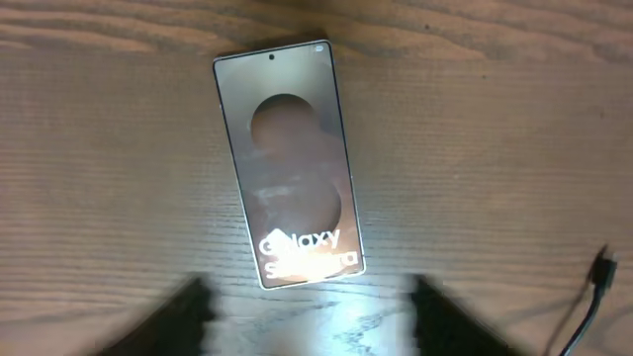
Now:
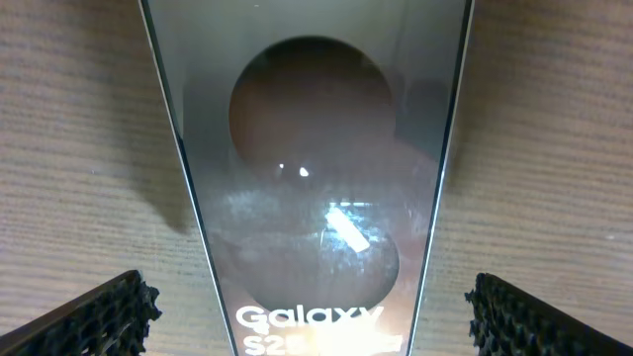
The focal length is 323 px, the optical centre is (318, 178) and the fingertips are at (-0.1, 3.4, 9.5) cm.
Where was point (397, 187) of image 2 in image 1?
[327, 154]
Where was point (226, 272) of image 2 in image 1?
[254, 217]
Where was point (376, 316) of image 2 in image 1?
[337, 237]
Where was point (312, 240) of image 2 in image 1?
[293, 189]
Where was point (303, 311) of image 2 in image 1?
[296, 238]
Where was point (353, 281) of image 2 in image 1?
[319, 215]
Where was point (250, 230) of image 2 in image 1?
[263, 186]
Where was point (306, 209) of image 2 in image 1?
[289, 171]
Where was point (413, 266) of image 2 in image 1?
[348, 198]
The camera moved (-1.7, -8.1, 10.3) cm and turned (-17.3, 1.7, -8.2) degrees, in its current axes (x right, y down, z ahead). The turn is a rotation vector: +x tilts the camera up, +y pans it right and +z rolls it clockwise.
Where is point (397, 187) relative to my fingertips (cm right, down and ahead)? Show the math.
Match in image 1: (327, 154)
Lens distortion: small
Without the rotation = (327, 154) rotated by (17.3, -1.7, 8.2) degrees = (329, 52)
Parallax in y = 52 - 187 = -135 px
Pixels from centre = 52 - 178 = -126 px
Depth = (focal length * move down - pixels from centre * move ahead) / parallax = (323 * (-8.1) - (-126) * 10.3) / (-135) = (-2616.3 - (-1297.8)) / (-135) = -1318.5 / (-135) = 9.8 cm
Right of the camera = (x - centre x) * depth / focal length = (397 - 318) * 9.8 / 323 = 2.4 cm
Down from the camera = (y - centre y) * depth / focal length = (187 - 178) * 9.8 / 323 = 0.3 cm
From the fingertips = (right, down, depth) - fingertips = (2.4, 0.3, 9.8) - (-0.1, 3.4, 9.5) = (2.5, -3.1, 0.3) cm
Between the fingers? no
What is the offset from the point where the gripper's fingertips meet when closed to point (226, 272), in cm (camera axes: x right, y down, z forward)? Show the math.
Match in image 1: (254, 217)
Lens distortion: small
Without the rotation = (254, 217) rotated by (17.3, -1.7, 8.2) degrees = (245, 108)
Parallax in y = 108 - 272 = -164 px
Pixels from centre = 108 - 178 = -70 px
Depth = (focal length * move down - pixels from centre * move ahead) / parallax = (323 * (-8.1) - (-70) * 10.3) / (-164) = (-2616.3 - (-721)) / (-164) = -1895.3 / (-164) = 11.6 cm
Right of the camera = (x - centre x) * depth / focal length = (226 - 318) * 11.6 / 323 = -3.3 cm
Down from the camera = (y - centre y) * depth / focal length = (272 - 178) * 11.6 / 323 = 3.4 cm
From the fingertips = (right, down, depth) - fingertips = (-3.3, 3.4, 11.6) - (-0.1, 3.4, 9.5) = (-3.2, 0.0, 2.1) cm
Between the fingers? no
